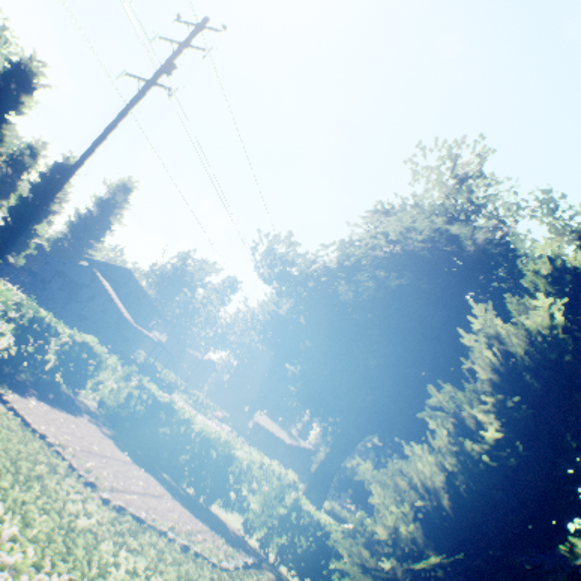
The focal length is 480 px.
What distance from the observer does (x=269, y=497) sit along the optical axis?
43.2 feet

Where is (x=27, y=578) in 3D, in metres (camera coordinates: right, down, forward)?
(-2.70, 2.94, 4.78)

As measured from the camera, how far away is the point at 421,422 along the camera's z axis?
26.9 metres

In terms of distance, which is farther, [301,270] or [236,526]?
[301,270]

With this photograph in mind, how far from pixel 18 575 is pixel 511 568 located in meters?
9.02

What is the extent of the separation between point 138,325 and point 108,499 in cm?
5244

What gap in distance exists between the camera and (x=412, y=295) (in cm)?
2541

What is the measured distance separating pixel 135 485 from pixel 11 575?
6426mm

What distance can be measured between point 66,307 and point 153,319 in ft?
59.3

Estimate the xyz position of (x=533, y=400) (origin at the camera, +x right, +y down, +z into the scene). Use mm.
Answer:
(4895, 2209, 10586)

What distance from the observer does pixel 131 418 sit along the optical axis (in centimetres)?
1472

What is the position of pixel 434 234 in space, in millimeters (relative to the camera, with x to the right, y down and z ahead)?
(7971, -3229, 28174)

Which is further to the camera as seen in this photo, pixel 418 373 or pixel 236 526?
pixel 418 373

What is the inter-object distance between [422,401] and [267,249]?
502 inches

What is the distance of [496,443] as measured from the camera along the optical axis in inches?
390

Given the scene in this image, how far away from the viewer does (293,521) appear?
12.9 meters

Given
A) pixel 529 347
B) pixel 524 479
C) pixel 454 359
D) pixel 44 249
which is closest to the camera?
pixel 524 479

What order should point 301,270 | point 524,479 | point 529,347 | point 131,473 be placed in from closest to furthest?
1. point 524,479
2. point 529,347
3. point 131,473
4. point 301,270

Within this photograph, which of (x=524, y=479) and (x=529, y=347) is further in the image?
(x=529, y=347)

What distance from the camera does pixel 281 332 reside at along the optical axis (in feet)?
119

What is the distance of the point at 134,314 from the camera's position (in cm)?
6176

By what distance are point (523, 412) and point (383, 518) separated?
3.34 m

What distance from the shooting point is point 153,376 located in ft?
165
